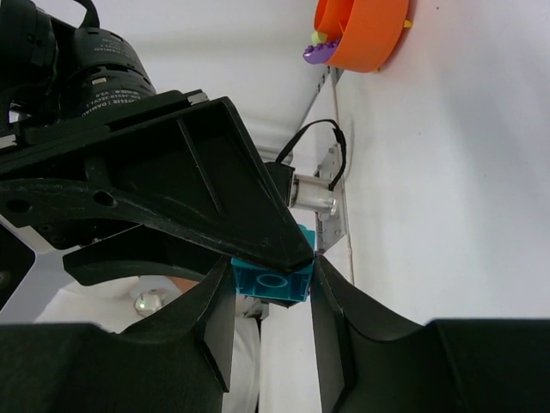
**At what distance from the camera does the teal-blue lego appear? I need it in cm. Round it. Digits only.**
14

